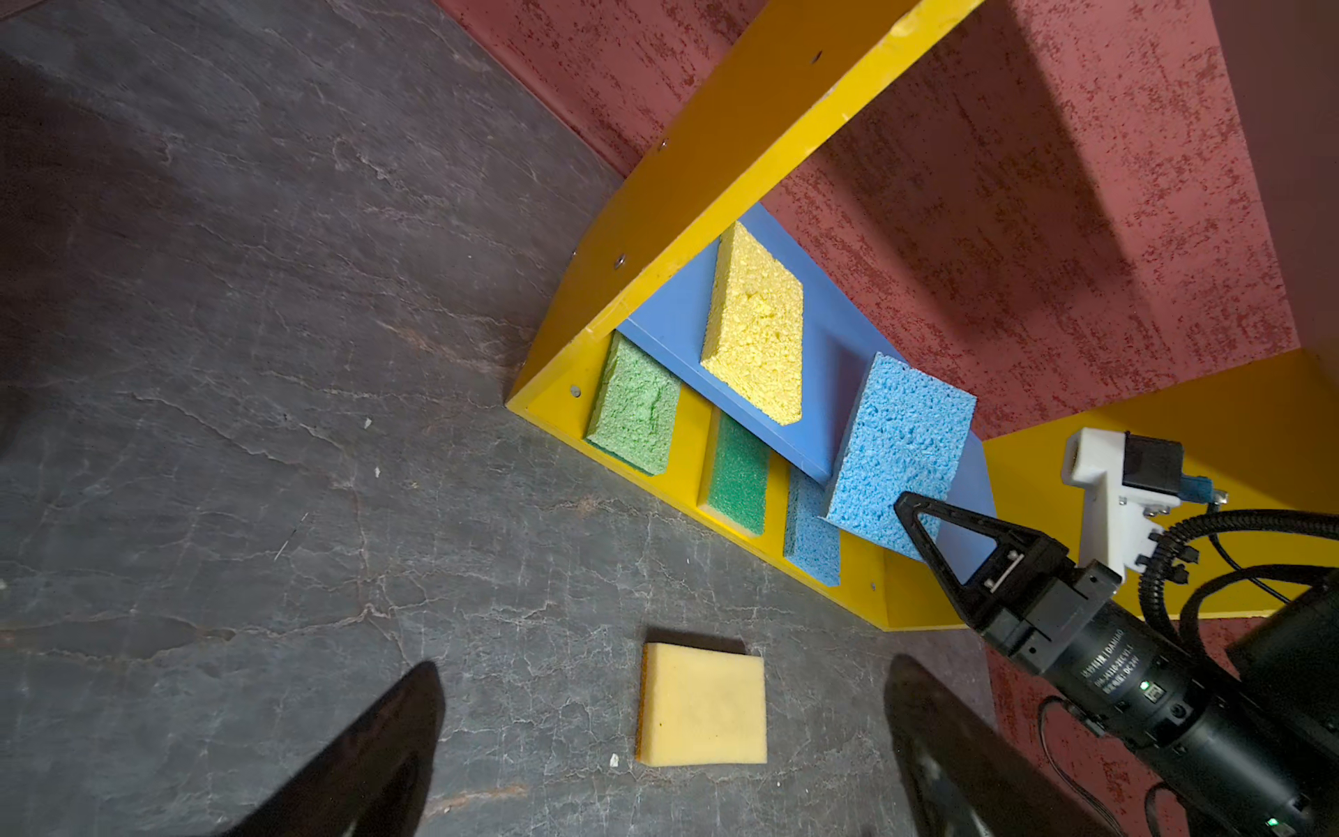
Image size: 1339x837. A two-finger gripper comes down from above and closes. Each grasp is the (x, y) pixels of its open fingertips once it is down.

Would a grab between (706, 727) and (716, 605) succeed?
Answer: No

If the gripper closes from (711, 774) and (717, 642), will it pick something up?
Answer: Yes

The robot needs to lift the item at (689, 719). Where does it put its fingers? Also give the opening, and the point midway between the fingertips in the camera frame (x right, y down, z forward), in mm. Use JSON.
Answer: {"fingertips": [[697, 779], [701, 637]], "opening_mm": 90, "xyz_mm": [27, 210, 366]}

